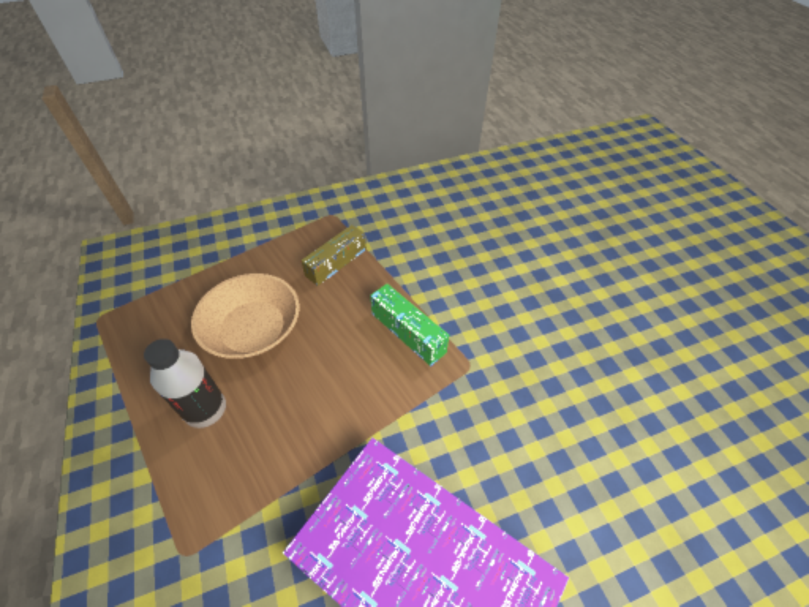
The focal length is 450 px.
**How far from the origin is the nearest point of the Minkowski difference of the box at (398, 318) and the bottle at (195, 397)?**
0.226 metres.

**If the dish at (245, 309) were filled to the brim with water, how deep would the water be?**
0.031 metres.

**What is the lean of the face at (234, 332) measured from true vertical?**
90°.

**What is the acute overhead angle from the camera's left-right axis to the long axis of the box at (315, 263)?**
48°.

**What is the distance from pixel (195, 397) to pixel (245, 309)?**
0.186 metres.

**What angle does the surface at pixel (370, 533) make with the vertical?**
90°.

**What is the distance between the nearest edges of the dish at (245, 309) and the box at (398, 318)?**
0.099 metres.

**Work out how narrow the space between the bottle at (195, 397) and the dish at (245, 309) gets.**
0.031 metres.

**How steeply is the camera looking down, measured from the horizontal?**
52°.

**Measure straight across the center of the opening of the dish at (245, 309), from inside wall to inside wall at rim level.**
0.135 metres.

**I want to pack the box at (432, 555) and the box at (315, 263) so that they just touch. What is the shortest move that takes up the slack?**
0.279 metres.

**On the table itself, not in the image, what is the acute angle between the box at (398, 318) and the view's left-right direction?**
47°.

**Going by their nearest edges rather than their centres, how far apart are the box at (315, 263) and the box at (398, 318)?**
0.099 metres.

